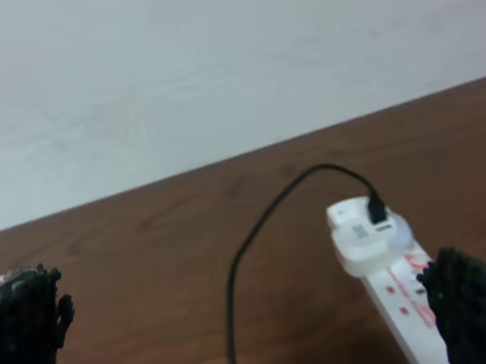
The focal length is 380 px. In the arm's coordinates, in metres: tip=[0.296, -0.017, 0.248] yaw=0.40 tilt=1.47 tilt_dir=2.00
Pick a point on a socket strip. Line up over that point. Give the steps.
Socket strip: at (390, 279)
Going straight down, the gripper lands: below the image
Error right in the image ≈ 0.091 m
Error up in the image ≈ 0.174 m
Image right, in the arm's axes = (cos(yaw), sin(yaw)) = (cos(0.40), sin(0.40)) = (0.921, 0.389)
Image up, in the arm's axes = (-sin(yaw), cos(yaw)) = (-0.389, 0.921)
Move = error right × image right + error up × image up = 0.091 × (0.921, 0.389) + 0.174 × (-0.389, 0.921) = (0.016, 0.196) m
Target = tip + move = (0.296, -0.017) + (0.016, 0.196) = (0.312, 0.179) m
Distance to move = √(0.016² + 0.196²) = 0.197 m
Lined up before the move (within 0.02 m)? 0.197 ≥ 0.02, so no
